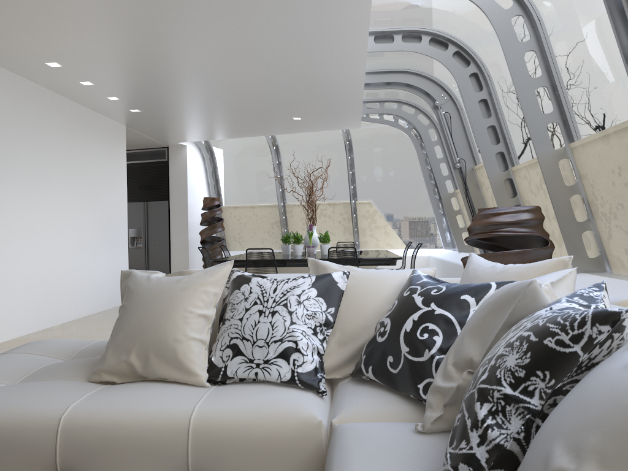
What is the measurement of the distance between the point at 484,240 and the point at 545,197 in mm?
1511

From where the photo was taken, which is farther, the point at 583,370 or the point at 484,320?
the point at 484,320

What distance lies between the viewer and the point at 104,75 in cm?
611

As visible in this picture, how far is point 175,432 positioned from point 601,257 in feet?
12.0

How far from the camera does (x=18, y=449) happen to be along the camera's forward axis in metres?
1.86

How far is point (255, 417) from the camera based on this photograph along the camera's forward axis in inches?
72.7

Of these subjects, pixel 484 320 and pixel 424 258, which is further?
pixel 424 258

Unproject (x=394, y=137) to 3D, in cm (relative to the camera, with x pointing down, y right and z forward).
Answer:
(-189, 156, 1049)

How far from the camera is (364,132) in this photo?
10.6m

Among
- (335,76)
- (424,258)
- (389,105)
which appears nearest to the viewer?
(335,76)

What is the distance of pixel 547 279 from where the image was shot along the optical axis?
5.70ft

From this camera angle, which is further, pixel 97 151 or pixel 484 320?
pixel 97 151

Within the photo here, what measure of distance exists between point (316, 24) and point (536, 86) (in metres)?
1.91

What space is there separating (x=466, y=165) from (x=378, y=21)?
2.48 metres

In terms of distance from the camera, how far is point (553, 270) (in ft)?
6.68

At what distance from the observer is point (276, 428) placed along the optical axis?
5.96ft

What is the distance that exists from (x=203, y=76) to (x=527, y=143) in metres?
3.59

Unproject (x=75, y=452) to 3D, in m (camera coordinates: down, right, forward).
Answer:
(0.74, -0.81, 1.85)

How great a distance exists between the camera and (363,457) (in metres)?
1.44

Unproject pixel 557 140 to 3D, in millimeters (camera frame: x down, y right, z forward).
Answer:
(-798, 2040, 4551)

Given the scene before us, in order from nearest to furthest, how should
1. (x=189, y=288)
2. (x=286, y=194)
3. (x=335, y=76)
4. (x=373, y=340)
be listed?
(x=373, y=340) < (x=189, y=288) < (x=335, y=76) < (x=286, y=194)

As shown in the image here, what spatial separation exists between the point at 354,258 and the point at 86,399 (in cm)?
506

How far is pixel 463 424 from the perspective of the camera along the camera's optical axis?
119cm
